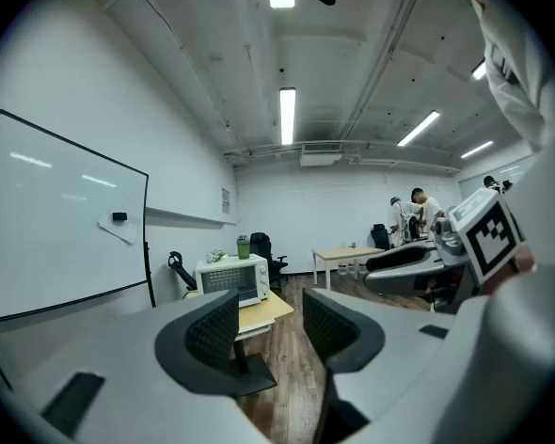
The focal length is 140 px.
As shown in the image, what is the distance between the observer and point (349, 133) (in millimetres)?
2911

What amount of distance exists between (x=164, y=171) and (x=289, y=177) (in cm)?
315.7

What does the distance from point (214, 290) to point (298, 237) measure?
117.64 inches

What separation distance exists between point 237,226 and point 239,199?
762 millimetres

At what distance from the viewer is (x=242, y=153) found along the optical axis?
3.241 metres

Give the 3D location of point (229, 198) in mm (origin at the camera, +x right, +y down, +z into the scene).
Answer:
(-1209, -602, 3396)

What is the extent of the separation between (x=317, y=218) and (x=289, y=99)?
285.8cm

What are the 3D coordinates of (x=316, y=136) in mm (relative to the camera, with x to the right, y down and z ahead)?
(1027, -2200, 3294)

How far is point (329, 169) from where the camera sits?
12.662 ft

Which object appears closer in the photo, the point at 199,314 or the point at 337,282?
the point at 199,314

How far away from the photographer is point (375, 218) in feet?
11.958

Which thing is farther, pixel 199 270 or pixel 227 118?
pixel 227 118

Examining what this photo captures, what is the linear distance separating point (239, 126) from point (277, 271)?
3031mm

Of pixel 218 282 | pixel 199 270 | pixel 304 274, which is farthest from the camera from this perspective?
pixel 304 274

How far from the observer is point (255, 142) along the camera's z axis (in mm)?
3124

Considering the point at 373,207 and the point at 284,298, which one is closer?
the point at 284,298

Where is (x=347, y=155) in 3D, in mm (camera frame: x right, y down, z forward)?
(1825, -1707, 3285)

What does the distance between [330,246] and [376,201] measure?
1.944 meters

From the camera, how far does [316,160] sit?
347.0cm

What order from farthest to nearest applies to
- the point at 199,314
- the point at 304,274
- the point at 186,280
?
the point at 304,274, the point at 186,280, the point at 199,314

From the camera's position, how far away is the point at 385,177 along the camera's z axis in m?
3.740

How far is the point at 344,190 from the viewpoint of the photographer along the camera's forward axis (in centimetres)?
378.1

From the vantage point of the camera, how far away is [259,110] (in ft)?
7.081
